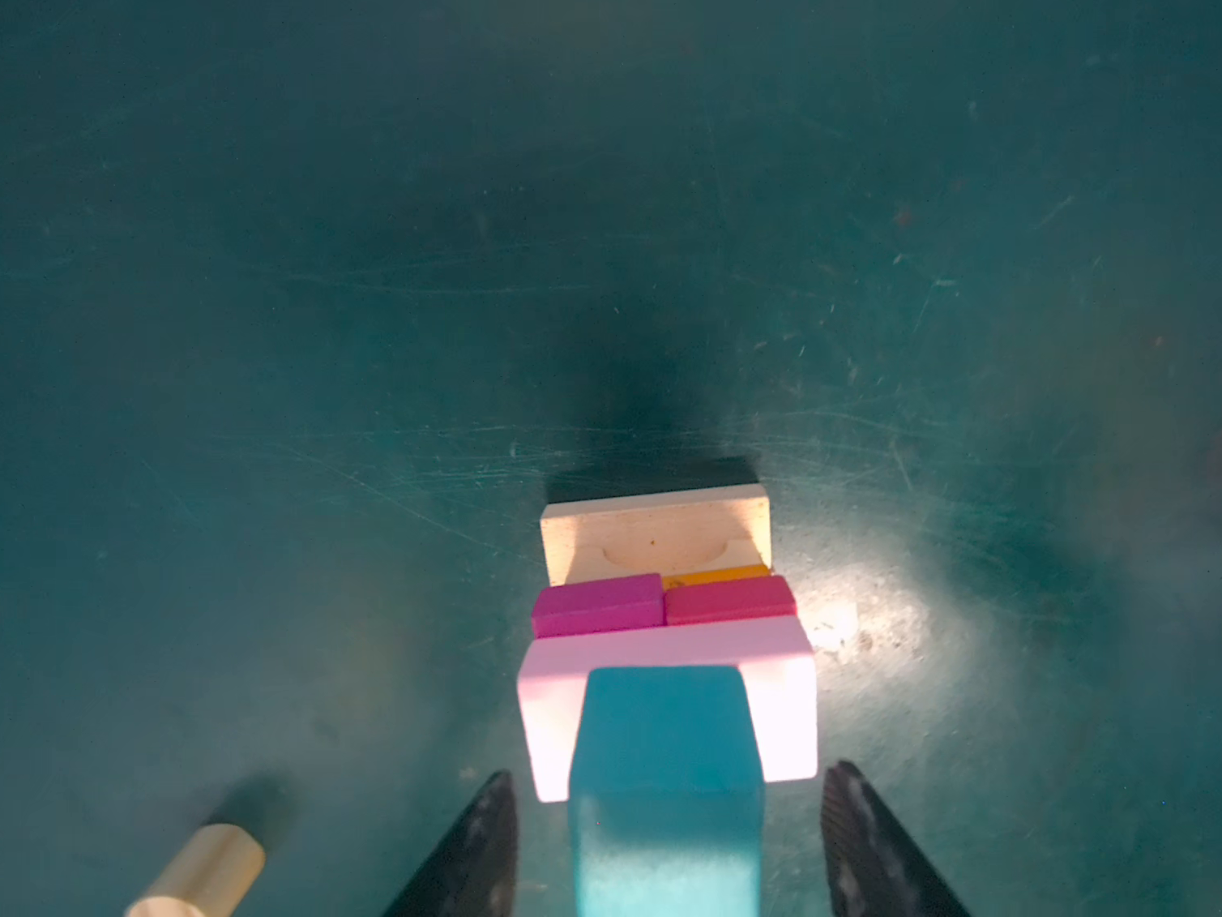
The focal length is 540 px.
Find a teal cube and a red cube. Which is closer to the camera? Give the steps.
Teal cube: pixel (667, 745), depth ≈ 9.2 cm
Red cube: pixel (729, 602), depth ≈ 13.0 cm
Comparison: 9.2 < 13.0
Answer: teal cube
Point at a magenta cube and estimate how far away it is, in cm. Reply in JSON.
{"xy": [598, 614], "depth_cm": 12.4}
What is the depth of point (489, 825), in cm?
7.9
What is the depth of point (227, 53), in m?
0.15
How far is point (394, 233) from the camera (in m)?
0.17
